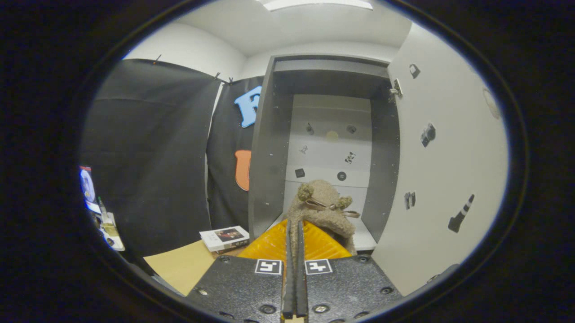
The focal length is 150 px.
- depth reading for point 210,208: 951mm
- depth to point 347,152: 548mm
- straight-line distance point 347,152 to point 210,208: 1053mm
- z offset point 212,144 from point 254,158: 616mm
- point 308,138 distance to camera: 584mm
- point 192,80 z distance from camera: 711mm
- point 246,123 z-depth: 941mm
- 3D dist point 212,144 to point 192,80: 640mm
